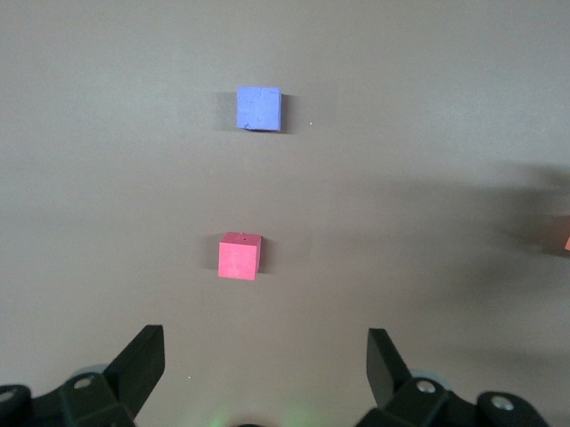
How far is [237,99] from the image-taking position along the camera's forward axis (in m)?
0.499

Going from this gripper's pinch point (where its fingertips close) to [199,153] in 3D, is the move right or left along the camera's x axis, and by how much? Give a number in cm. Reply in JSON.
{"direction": "left", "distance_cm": 13.8}

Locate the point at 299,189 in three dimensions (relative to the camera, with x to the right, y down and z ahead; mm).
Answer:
(20, -46, 582)

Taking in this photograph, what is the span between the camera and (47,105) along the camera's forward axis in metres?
0.567

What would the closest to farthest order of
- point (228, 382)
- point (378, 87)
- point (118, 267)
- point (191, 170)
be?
point (378, 87)
point (191, 170)
point (118, 267)
point (228, 382)

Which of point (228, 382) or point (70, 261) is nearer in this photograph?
point (70, 261)

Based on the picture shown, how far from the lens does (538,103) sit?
1.757 ft

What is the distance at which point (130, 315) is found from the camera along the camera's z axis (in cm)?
64.8

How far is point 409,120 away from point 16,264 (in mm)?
742

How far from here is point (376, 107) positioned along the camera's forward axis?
1.796ft

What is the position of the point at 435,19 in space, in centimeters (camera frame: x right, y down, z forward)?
(22.3, -29.9, 51.6)

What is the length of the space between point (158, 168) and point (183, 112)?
0.103 metres

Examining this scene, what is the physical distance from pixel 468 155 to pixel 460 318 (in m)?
0.291

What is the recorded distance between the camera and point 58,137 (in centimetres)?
57.8

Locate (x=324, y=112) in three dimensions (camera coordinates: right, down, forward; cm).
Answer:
(5.9, -16.8, 55.3)

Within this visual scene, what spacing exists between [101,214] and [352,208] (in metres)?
0.439

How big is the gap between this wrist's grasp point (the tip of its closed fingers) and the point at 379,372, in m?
0.056

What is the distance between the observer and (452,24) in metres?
0.516

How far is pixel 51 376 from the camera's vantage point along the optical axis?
2.248ft

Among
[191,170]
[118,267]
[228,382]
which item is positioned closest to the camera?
[191,170]

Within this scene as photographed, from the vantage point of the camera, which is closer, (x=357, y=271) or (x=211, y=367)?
(x=357, y=271)

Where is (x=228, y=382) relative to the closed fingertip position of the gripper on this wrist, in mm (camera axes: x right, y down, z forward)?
(-106, 260, 507)

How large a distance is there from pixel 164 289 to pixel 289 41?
18.77 inches

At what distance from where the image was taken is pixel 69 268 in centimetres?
63.1

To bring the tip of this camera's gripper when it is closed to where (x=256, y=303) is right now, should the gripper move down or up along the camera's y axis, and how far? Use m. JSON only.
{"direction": "down", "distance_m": 0.096}

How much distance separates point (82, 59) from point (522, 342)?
0.902 meters
